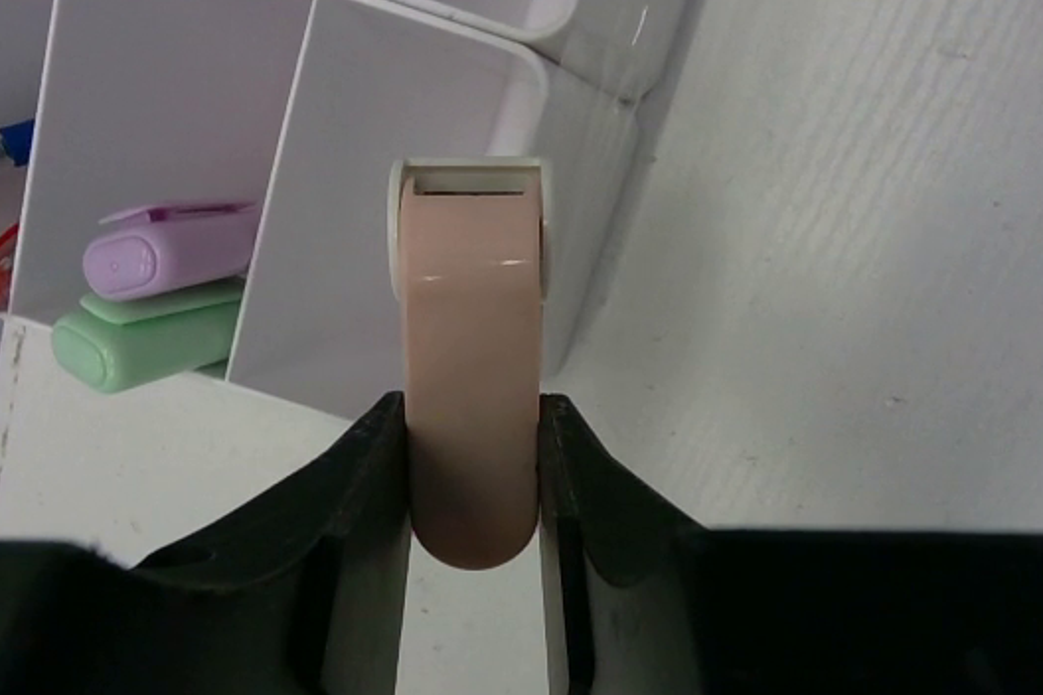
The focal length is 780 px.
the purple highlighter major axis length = 35 millimetres.
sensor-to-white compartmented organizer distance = 158 millimetres.
